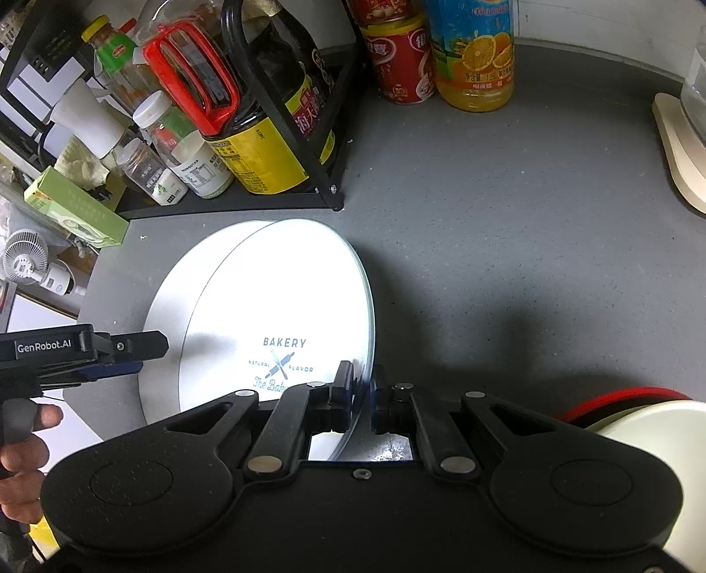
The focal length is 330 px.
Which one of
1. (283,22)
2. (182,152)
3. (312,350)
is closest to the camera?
(312,350)

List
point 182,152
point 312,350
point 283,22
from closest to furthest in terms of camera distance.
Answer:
1. point 312,350
2. point 283,22
3. point 182,152

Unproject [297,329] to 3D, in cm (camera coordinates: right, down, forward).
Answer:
(-3.9, 2.2, 18.6)

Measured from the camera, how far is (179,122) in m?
0.249

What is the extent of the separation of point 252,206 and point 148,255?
0.573 ft

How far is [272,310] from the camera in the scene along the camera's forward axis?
200 mm

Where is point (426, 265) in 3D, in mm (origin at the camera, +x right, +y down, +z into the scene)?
(45, -19, 236)

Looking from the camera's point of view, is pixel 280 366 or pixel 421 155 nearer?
pixel 280 366

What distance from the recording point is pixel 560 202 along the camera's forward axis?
0.718 ft

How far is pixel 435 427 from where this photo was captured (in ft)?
0.234

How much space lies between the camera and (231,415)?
73 mm

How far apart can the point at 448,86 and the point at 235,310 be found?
0.897 ft

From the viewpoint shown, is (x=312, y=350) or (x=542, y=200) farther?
(x=542, y=200)

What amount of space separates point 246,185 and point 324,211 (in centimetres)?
7.6

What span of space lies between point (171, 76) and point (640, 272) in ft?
1.188

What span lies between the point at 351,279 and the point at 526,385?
0.130 m

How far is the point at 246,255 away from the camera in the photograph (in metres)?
0.215

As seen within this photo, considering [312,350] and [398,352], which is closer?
[312,350]

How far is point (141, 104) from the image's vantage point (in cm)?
22.6

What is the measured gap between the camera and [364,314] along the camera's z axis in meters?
0.155

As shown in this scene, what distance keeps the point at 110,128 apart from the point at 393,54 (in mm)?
328

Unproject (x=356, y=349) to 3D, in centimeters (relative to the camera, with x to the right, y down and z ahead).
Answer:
(-0.4, 2.8, 15.4)

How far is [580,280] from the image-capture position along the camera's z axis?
0.639 ft
